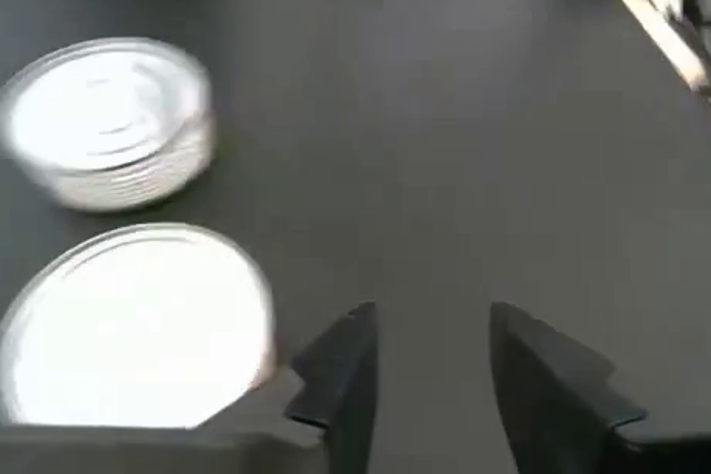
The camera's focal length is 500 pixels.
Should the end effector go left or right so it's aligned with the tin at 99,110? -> Easy: left.
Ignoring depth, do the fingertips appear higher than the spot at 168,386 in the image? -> Yes.
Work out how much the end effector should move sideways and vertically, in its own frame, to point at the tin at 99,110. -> The gripper should go 0.140m to the left and 0.035m up.
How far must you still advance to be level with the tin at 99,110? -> That'd be 0.134m.
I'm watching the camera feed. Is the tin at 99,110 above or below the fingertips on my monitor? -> In the shot, the tin at 99,110 is above the fingertips.
